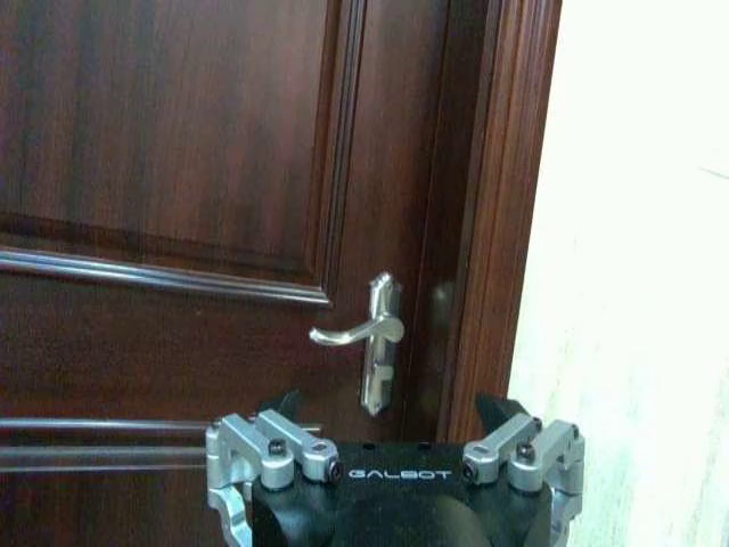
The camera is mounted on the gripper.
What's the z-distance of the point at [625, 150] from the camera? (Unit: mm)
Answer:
478
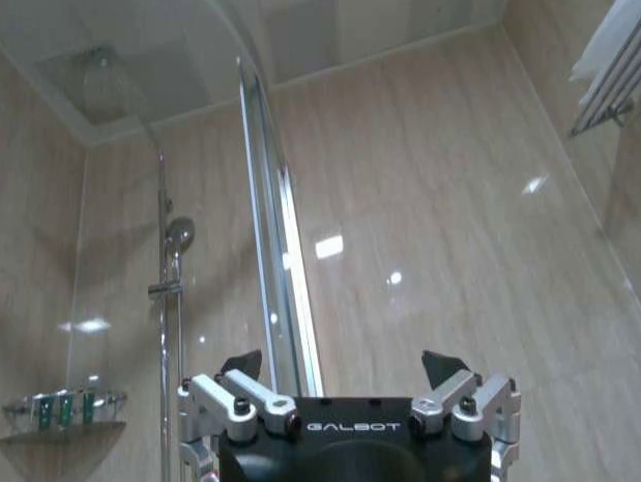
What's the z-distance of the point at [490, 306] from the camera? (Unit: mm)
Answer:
1088
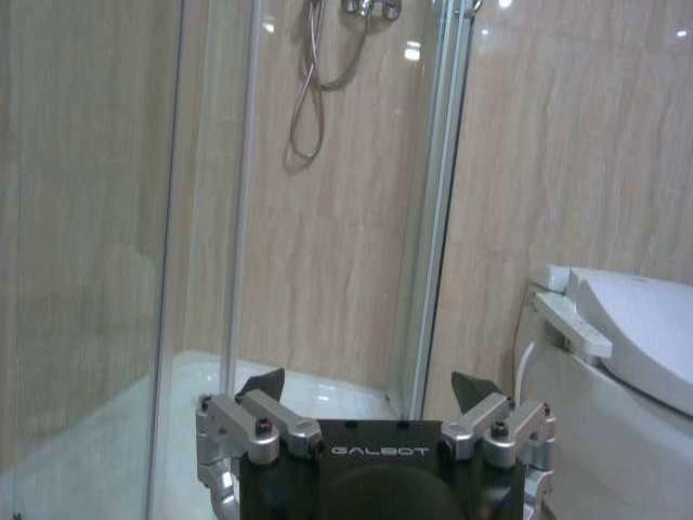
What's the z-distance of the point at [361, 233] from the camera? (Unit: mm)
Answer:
1231
